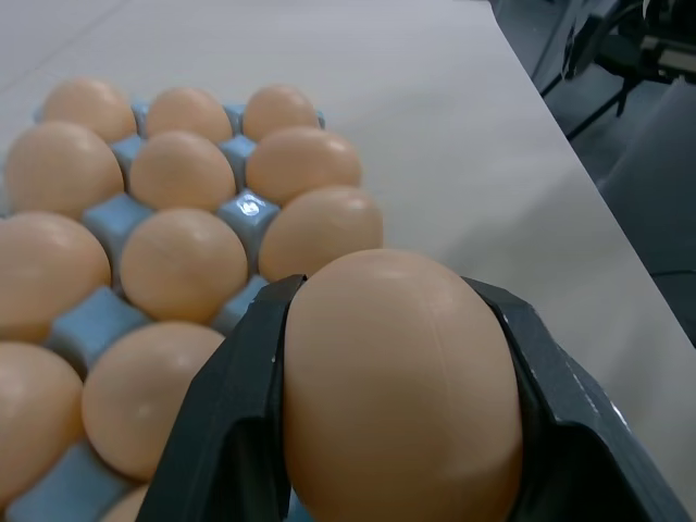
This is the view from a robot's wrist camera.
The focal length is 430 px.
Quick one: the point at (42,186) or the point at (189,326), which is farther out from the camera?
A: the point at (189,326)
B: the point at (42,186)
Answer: B
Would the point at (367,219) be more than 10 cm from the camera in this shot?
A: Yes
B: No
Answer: A
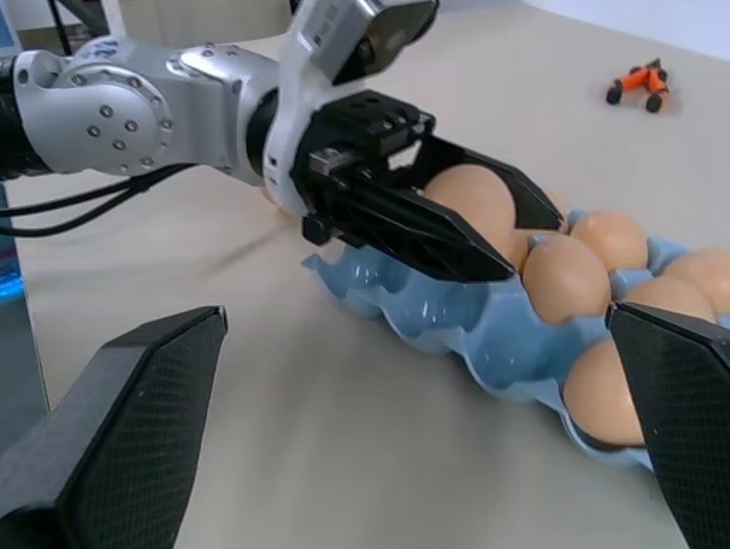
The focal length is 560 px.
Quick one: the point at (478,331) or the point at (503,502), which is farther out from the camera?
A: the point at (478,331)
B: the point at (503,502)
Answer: A
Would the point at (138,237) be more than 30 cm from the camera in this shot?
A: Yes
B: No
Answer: A
